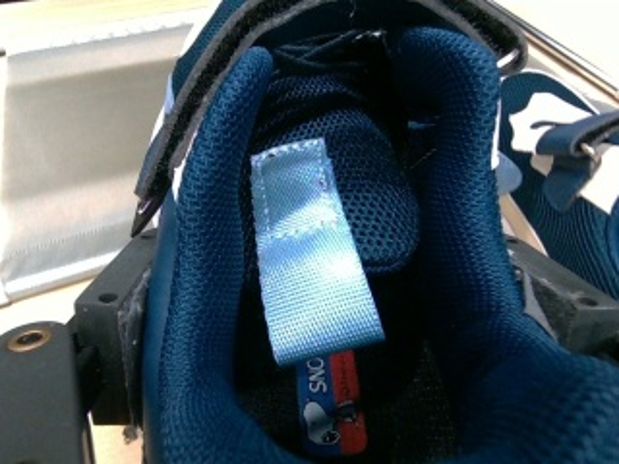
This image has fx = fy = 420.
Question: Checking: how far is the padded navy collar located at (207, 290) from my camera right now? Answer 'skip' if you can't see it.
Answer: That's 2.7 inches.

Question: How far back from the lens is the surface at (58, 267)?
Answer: 8.4 inches or so.

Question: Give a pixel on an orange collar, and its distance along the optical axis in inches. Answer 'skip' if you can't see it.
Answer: skip

